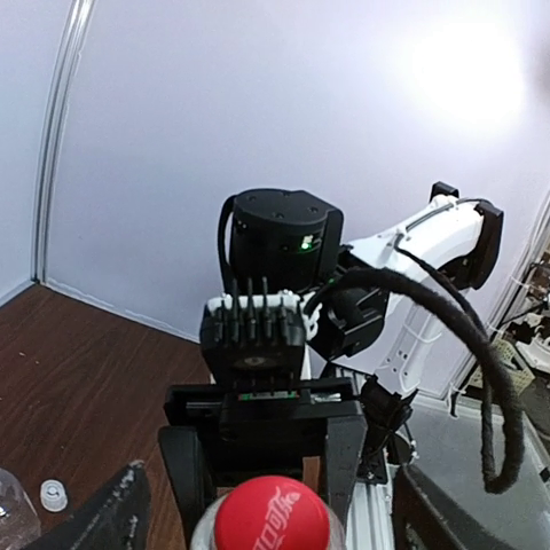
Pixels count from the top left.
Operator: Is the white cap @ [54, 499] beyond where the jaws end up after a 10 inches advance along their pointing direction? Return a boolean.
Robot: False
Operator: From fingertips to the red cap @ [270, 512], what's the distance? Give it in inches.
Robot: 0.4 inches.
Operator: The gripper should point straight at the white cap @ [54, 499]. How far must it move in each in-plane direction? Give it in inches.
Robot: Left by 9.9 inches and down by 11.3 inches.
